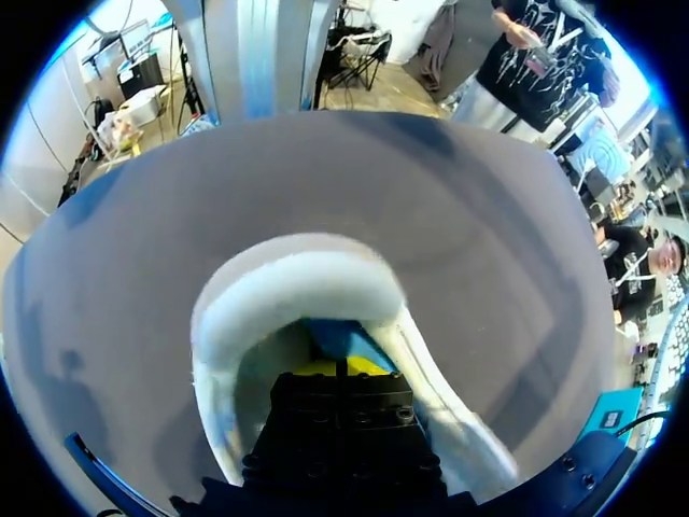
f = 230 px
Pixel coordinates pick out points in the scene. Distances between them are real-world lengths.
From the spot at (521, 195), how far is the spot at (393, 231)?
roughly 254 millimeters

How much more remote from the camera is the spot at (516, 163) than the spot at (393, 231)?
roughly 105 millimeters

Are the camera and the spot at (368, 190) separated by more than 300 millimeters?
no

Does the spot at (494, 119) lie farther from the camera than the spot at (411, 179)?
yes

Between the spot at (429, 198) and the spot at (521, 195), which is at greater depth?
the spot at (521, 195)

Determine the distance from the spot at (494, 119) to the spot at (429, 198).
roughly 770 millimeters

